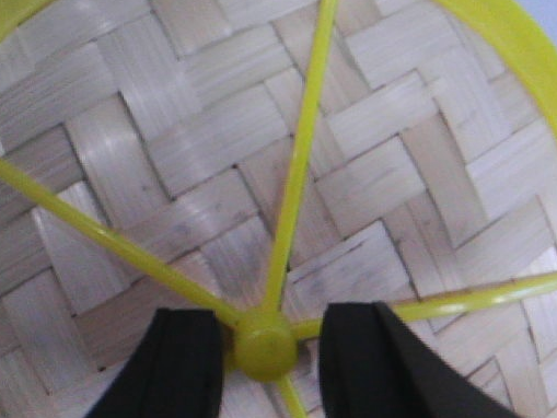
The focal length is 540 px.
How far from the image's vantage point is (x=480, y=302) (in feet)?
0.485

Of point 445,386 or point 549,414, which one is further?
point 549,414

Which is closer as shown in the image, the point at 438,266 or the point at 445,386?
the point at 445,386

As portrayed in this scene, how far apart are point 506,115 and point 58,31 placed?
0.121 m

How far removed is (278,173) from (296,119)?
1.5 centimetres

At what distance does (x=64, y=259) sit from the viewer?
0.435 feet

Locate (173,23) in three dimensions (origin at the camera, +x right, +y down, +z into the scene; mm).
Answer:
(-27, -47, 136)

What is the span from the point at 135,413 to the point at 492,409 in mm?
51

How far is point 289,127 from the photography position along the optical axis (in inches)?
5.38

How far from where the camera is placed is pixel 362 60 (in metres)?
0.141

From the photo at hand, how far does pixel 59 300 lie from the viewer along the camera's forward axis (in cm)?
13.4

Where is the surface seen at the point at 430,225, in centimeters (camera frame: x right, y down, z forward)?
(4.0, 0.4, 14.3)

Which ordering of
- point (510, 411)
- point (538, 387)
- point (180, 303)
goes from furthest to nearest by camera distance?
1. point (538, 387)
2. point (180, 303)
3. point (510, 411)

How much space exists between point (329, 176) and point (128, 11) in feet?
0.217

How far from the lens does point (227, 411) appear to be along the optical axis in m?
0.136

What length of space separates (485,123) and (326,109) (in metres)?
0.045

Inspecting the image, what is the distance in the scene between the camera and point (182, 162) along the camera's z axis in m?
0.133

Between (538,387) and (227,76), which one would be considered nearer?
(227,76)

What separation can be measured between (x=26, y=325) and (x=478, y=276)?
11.8cm

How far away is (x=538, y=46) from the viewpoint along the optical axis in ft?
0.505

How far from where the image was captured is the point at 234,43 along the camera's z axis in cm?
13.7

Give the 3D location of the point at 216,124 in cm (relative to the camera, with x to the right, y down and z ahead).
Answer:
(-1.6, -2.1, 13.4)

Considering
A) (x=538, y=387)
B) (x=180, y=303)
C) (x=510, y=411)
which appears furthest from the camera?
(x=538, y=387)
